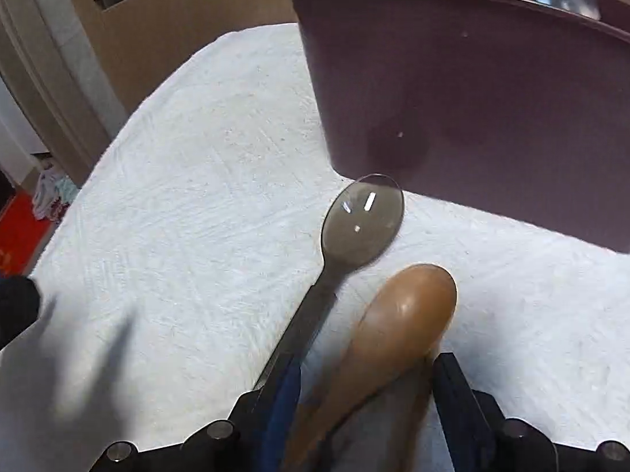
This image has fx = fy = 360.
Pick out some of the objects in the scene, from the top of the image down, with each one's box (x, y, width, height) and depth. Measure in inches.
transparent gray plastic spoon: [254, 175, 150, 214]; 6.1 in
brown wooden spoon: [284, 264, 173, 205]; 5.0 in
gray utensil handle: [254, 268, 89, 121]; 5.7 in

